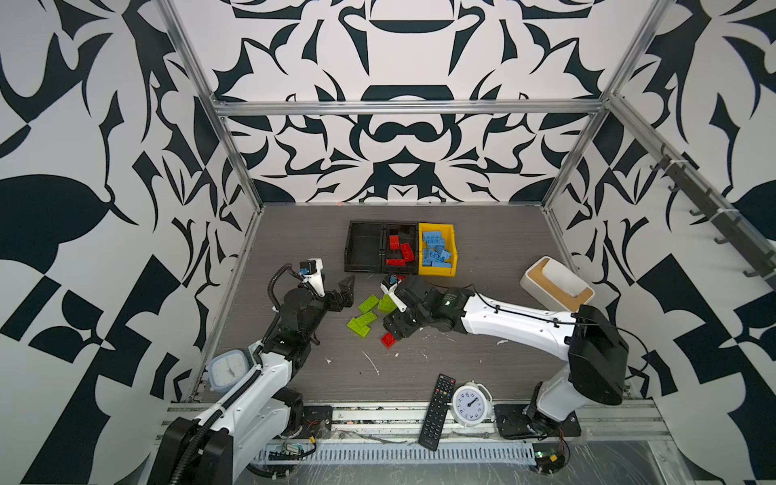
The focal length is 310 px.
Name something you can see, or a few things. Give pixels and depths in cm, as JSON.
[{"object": "green small lego brick", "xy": [370, 302], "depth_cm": 95.9}, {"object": "white cable duct", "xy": [317, 453], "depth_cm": 71.7}, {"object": "blue square clock", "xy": [224, 367], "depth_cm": 80.9}, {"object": "black remote control", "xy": [443, 391], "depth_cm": 79.2}, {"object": "white alarm clock", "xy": [471, 405], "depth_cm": 75.9}]
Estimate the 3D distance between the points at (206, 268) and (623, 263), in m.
1.247
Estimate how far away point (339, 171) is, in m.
1.160
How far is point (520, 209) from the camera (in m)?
1.260
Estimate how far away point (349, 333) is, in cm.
90.2
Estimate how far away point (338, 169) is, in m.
1.153
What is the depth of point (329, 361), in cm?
85.3
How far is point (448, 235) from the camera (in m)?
1.084
